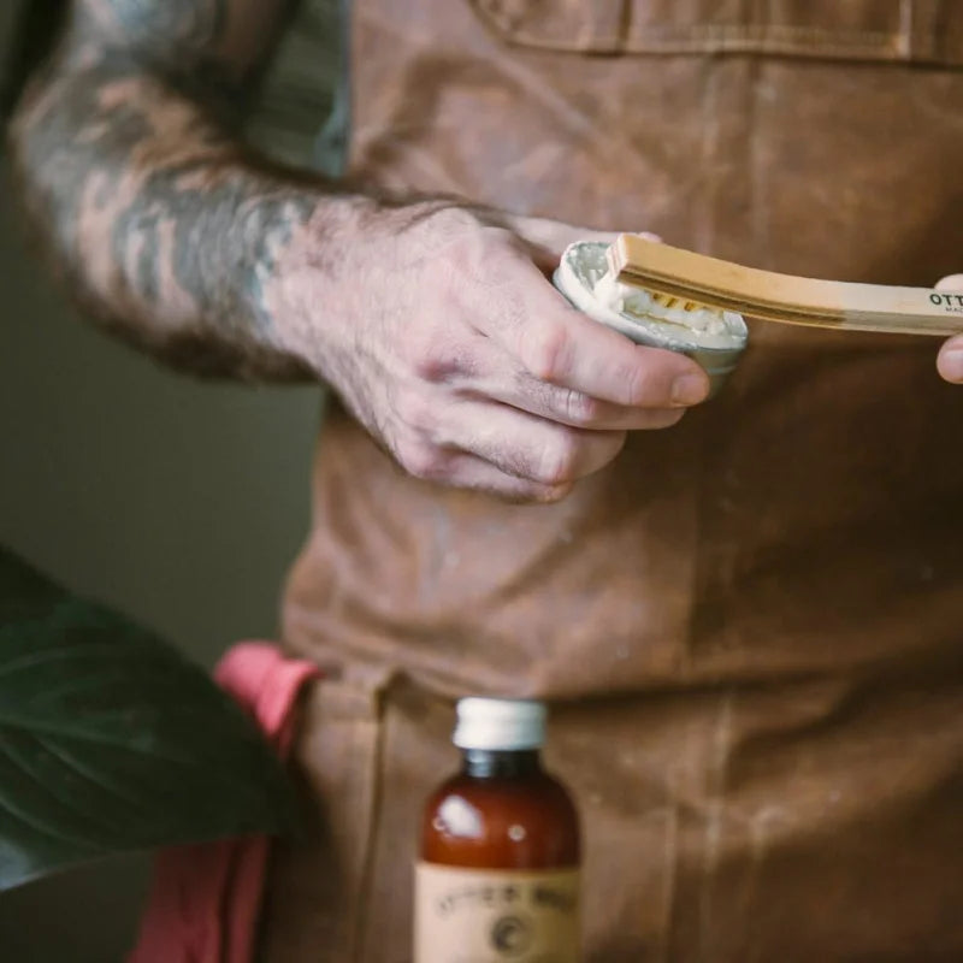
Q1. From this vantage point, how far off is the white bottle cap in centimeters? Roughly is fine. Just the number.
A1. 58

